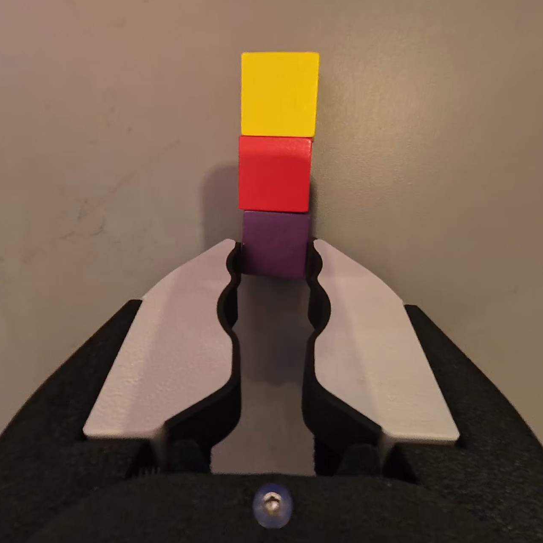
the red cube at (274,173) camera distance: 11.8 cm
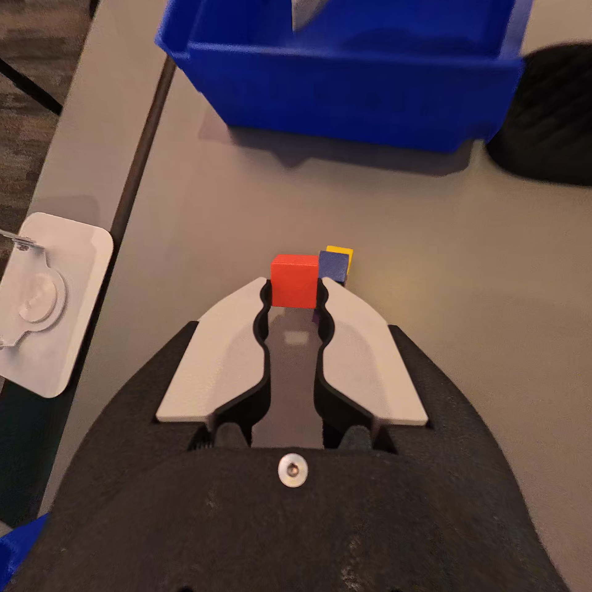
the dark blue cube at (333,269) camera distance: 21.2 cm
